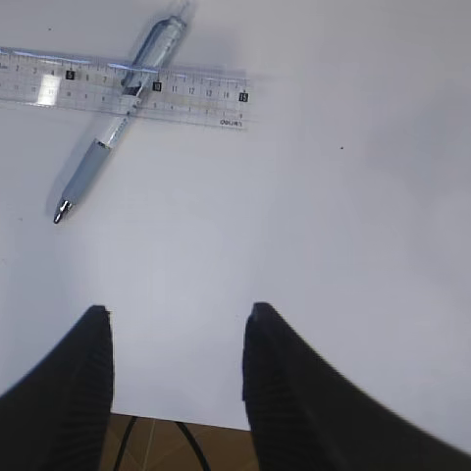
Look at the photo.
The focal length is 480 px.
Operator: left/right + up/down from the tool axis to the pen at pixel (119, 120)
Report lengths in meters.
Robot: left: 0.030 meters, up: 0.009 meters
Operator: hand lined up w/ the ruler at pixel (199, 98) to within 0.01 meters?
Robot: no
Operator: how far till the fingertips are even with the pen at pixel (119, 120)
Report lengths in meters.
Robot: 0.180 meters
